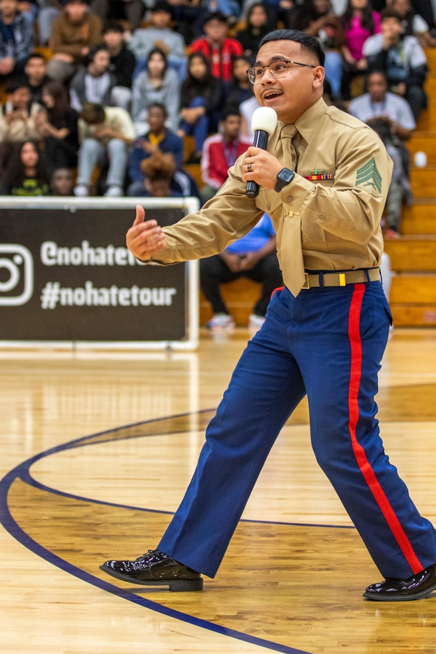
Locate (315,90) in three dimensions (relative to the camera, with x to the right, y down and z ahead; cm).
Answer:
(30, -72, 350)

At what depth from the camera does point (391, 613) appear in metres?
3.45

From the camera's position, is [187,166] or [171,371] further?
[187,166]

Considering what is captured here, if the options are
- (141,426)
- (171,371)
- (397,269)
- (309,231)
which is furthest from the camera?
(397,269)

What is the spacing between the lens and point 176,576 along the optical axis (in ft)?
12.1

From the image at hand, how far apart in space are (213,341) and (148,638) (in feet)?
23.4

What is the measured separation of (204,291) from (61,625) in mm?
7979

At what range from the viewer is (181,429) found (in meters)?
6.44

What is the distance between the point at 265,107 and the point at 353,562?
1.60 meters

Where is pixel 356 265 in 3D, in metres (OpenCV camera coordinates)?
(0.41, -0.18, 3.46)

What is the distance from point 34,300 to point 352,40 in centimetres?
618

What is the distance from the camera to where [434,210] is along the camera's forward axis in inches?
491

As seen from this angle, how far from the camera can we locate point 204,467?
11.8ft

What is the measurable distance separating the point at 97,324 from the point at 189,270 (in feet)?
2.87

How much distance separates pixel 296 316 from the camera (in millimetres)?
3518

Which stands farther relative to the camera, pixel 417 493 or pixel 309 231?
pixel 417 493

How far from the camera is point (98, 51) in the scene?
13114mm

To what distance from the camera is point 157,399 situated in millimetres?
7407

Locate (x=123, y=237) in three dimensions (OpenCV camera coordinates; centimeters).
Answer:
(-77, -74, 949)

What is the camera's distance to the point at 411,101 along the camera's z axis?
13252 mm

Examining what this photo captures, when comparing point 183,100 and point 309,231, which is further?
point 183,100

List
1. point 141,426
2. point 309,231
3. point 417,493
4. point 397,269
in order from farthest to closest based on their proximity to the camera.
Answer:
point 397,269, point 141,426, point 417,493, point 309,231

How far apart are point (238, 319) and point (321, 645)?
847cm
